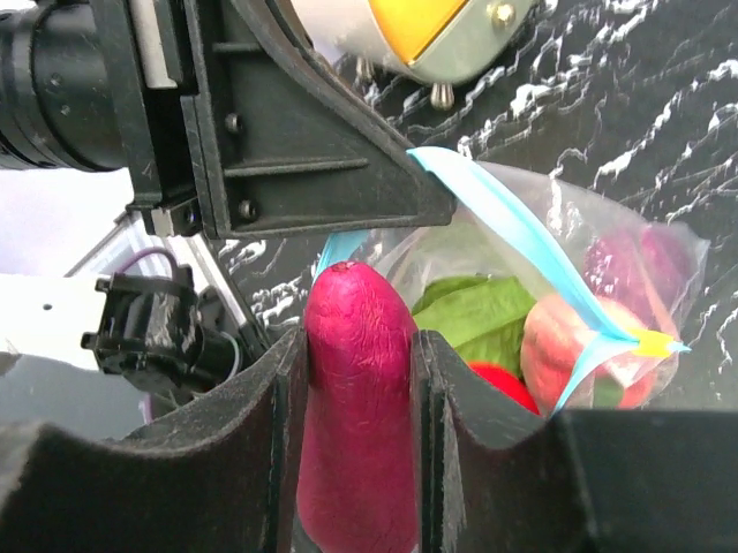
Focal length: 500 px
Between pixel <469, 401> and pixel <328, 347>, the one closer to the camera is pixel <469, 401>.
The distance of pixel <46, 293> from pixel <375, 158> is about 32.7 centimeters.
From where the picture was taken, pixel <546, 282> is about 17.7 centimeters away.
Looking through the camera, pixel <46, 293> is about 38.4 centimeters away.
The range from the camera to pixel <375, 158> is 17.3 centimeters.
Of pixel <655, 158> and pixel <344, 166>, the camera is farther from pixel <655, 158>.
Pixel <546, 282> lies at a distance from pixel <469, 401> of about 10.3 centimeters.
The real-world distance between pixel <328, 347> and pixel <344, 166> is approximately 6.8 centimeters.
